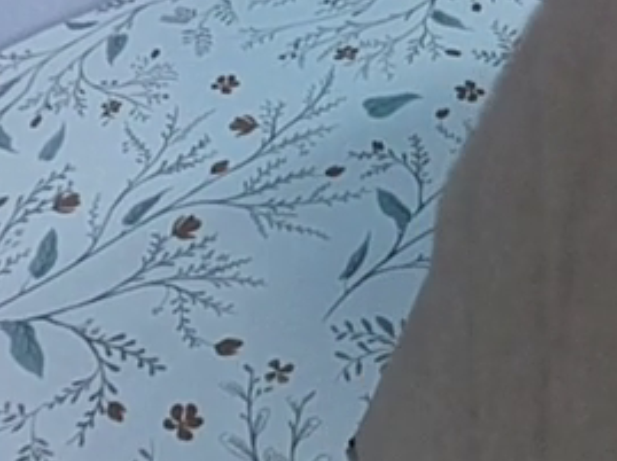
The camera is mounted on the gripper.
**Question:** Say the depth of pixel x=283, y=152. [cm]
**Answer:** 41.2 centimetres

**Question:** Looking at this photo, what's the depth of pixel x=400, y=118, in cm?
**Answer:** 41.8 centimetres

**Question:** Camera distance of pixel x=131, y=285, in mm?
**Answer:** 370 millimetres

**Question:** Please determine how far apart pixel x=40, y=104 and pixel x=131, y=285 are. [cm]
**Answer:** 16.6 centimetres

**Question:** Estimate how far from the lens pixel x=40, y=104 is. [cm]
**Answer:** 47.0 centimetres

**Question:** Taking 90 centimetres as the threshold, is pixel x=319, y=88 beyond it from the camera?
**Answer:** no

